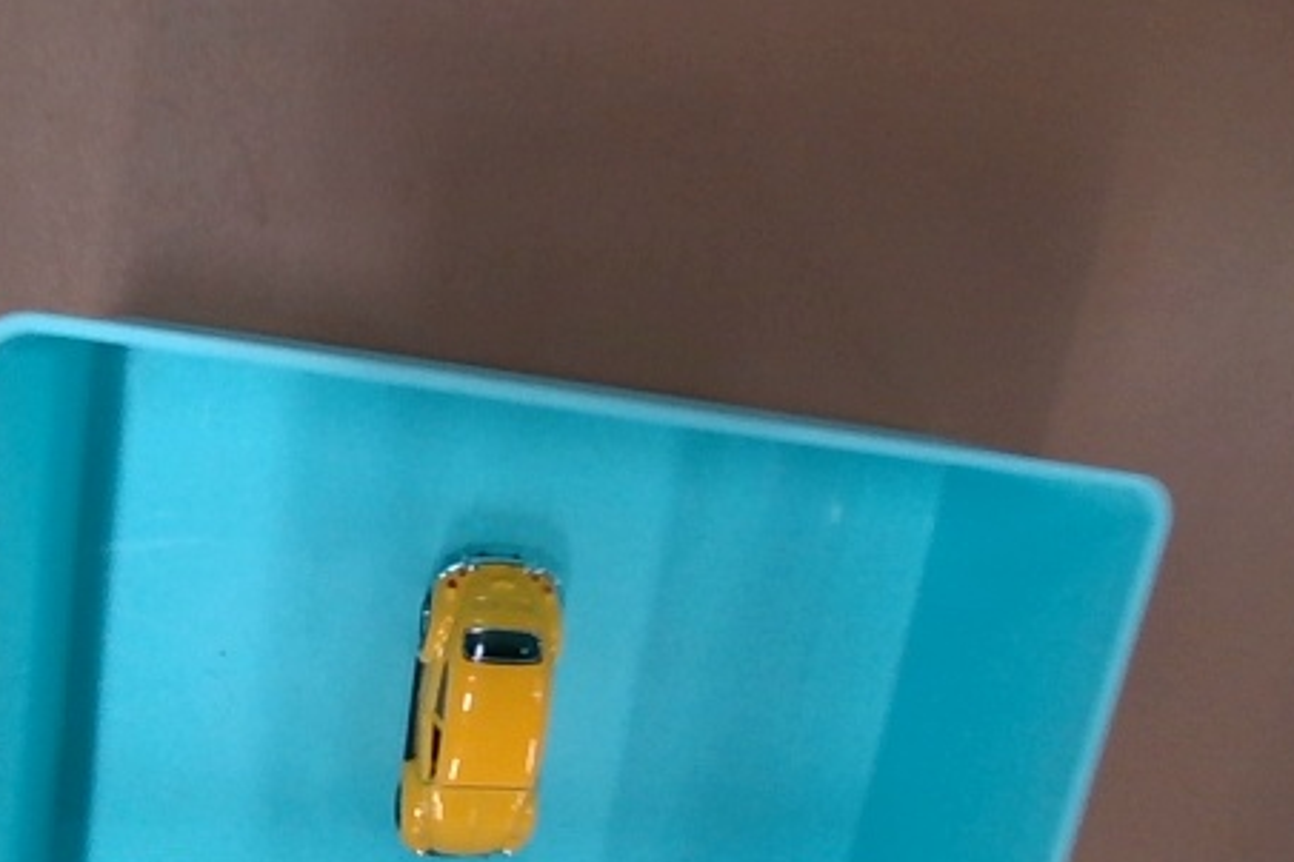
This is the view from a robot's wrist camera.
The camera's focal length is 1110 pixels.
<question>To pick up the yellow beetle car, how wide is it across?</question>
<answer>Maybe 44 mm.</answer>
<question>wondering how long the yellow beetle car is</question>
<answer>Around 100 mm long.</answer>
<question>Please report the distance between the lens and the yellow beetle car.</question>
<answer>Roughly 344 mm from the viewpoint.</answer>
